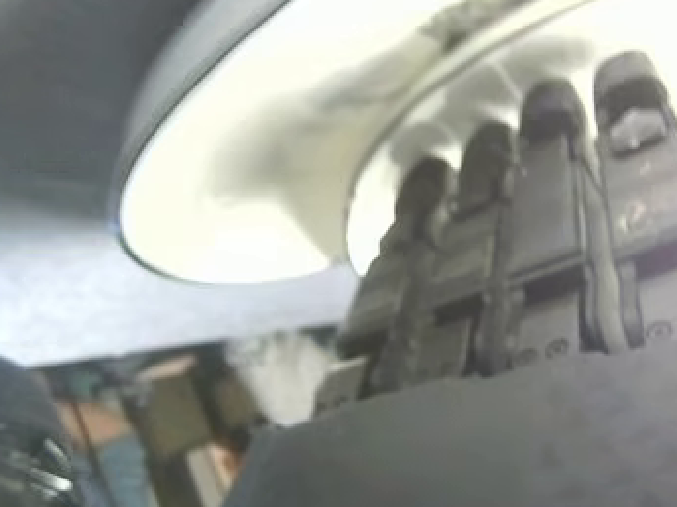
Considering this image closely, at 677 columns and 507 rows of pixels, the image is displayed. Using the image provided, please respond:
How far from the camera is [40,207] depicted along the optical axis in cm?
17.9

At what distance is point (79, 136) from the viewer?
0.508 ft

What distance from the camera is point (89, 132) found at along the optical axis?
15.5 centimetres

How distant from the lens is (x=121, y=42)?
130mm

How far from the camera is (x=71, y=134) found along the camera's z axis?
0.153 metres

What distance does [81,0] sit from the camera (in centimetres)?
11.7

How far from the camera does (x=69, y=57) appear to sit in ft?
0.423
